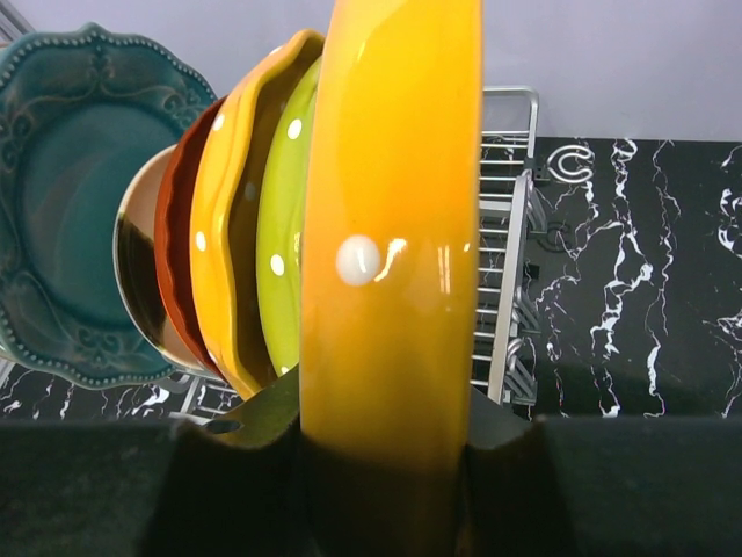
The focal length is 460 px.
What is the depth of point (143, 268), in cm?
25.2
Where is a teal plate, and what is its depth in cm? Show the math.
Position in the image: (96, 99)
Edges: (107, 33), (107, 385)
Size in pixels = 385 − 33 = 352 px
Real size ≈ 18.8 cm
Depth = focal length × real size / size in pixels = 460 × 18.8 / 352 = 24.6 cm
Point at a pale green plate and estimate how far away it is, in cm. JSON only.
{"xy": [284, 180], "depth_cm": 14.9}
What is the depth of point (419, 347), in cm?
7.3
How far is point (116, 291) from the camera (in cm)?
26.3
